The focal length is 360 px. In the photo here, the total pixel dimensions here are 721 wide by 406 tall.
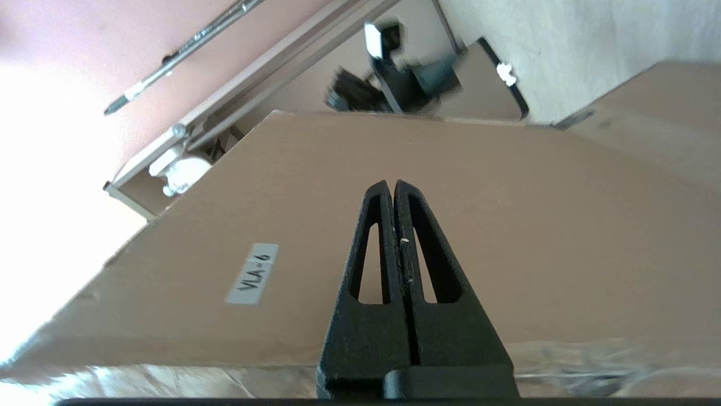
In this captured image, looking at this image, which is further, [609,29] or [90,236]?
[90,236]

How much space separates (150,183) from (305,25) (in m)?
0.67

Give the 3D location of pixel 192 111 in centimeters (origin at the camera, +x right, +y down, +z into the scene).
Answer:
(-51.3, -28.5, 110.9)

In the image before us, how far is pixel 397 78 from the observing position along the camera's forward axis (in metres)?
0.46

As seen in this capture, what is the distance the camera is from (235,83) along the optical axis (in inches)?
40.29

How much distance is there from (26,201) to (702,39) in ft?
5.38

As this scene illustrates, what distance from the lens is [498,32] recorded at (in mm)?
747

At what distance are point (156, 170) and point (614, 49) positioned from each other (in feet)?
3.67

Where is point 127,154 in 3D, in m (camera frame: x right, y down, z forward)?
(-0.751, -0.164, 1.162)

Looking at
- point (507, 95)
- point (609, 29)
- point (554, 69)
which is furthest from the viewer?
point (507, 95)

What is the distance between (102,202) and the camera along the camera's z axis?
4.034ft

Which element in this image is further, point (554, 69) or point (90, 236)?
point (90, 236)

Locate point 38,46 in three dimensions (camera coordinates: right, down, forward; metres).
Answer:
(-0.886, -0.437, 0.994)

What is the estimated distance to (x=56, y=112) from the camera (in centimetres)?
107.3

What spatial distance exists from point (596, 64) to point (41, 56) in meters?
1.33

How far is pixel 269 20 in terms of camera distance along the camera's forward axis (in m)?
1.05

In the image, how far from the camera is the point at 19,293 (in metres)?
1.33

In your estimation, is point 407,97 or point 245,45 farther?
point 245,45

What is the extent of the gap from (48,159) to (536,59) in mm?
1390

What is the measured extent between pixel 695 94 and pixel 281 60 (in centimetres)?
85.4

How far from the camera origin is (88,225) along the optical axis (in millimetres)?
1259

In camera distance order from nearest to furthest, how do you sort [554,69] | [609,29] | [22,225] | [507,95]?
[609,29], [554,69], [507,95], [22,225]

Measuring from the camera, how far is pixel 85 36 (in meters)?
1.00
